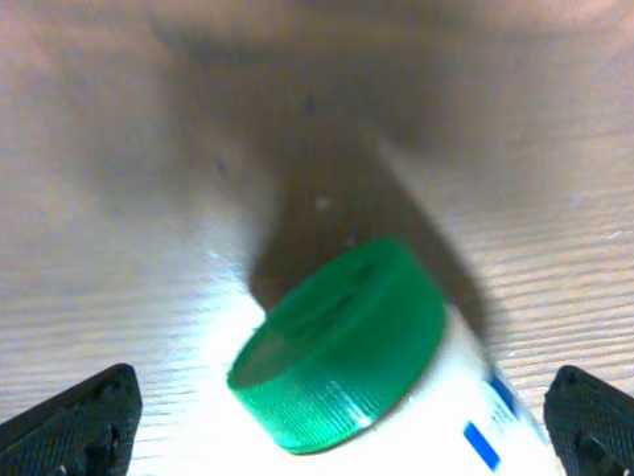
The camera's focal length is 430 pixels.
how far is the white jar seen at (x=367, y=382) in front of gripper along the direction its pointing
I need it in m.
0.006

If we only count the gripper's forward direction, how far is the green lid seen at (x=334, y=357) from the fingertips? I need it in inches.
0.3

